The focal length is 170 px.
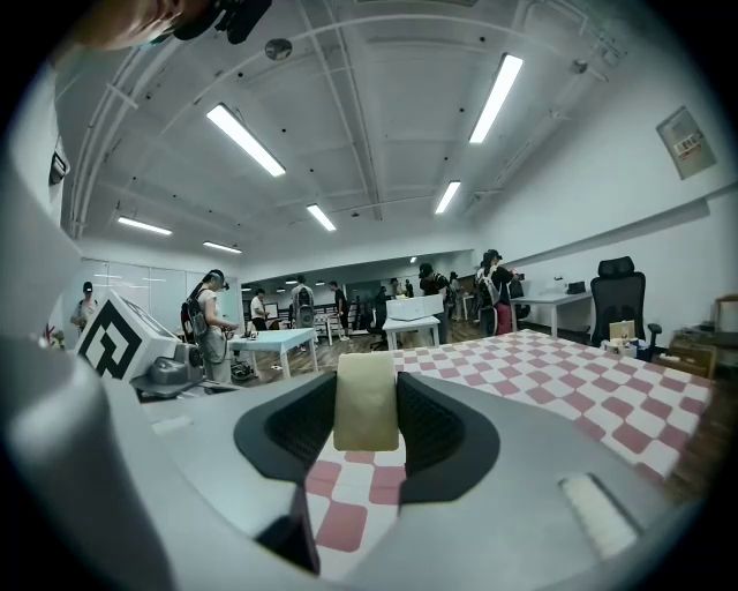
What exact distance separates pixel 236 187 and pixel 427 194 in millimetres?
4271

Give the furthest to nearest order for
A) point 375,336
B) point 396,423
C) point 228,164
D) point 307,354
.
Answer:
point 375,336
point 307,354
point 228,164
point 396,423

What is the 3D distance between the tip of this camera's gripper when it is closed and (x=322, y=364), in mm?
3136

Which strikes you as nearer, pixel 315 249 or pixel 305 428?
pixel 305 428

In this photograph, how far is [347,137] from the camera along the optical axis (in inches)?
85.98

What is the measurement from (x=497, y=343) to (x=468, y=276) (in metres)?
4.612

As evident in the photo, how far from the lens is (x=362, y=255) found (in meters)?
4.893

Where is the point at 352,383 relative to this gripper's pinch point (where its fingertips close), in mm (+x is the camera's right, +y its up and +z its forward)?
(-4, -3, -10)

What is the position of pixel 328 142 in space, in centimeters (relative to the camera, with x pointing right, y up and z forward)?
(-66.1, 229.9, 222.3)

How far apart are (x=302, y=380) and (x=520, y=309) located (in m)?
3.808

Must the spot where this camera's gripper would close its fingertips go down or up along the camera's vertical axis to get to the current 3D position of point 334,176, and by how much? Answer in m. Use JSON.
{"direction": "up", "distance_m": 2.297}

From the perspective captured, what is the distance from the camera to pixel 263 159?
5.517 feet

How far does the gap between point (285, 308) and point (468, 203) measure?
6.234m

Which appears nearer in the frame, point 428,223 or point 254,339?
point 254,339

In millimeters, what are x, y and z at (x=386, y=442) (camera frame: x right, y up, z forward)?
(9, -84, 78)

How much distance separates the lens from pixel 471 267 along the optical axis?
4.914m

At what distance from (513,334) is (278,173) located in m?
3.029

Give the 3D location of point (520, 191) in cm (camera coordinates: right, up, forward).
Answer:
(288.3, 188.6, 246.3)

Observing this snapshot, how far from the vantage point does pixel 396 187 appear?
360.0 centimetres

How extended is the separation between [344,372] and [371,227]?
5.093 meters

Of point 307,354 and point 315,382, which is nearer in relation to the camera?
point 315,382

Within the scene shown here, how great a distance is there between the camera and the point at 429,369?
26.37 inches

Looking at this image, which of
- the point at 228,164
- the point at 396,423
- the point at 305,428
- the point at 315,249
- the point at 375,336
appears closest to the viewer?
the point at 305,428

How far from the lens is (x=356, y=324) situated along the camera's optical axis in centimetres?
487.8

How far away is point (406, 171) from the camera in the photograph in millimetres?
3053

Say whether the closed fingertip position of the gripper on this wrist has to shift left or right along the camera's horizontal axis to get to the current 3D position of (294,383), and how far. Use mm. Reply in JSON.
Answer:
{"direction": "left", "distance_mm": 29}

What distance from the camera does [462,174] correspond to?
2.958 meters
